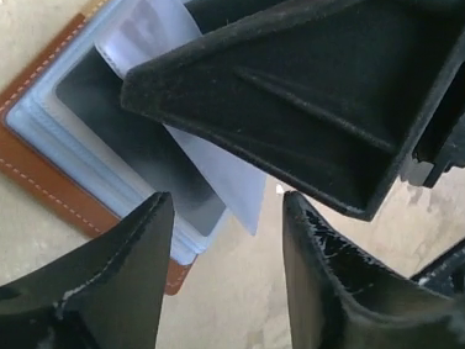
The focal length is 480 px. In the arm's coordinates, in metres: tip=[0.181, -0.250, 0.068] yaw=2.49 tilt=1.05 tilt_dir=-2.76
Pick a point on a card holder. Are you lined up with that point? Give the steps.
Card holder: pixel (42, 111)
Going straight down, the gripper lands at: (149, 187)
Gap right in the image ≈ -0.038 m
Gap up in the image ≈ 0.027 m
Image right, in the arm's axes = (cos(yaw), sin(yaw)) = (cos(2.49), sin(2.49)) = (-0.795, 0.606)
Image up, in the arm's axes = (-sin(yaw), cos(yaw)) = (-0.606, -0.795)
Move = gap right · image right + gap up · image up = -0.038 · (-0.795, 0.606) + 0.027 · (-0.606, -0.795) = (0.014, -0.044) m
Target = tip + move = (0.181, -0.250) + (0.014, -0.044) = (0.195, -0.294) m
Length of the move = √(0.014² + (-0.044)²) = 0.046 m
Lined up (within 0.02 m)? 0.046 ≥ 0.02, so no
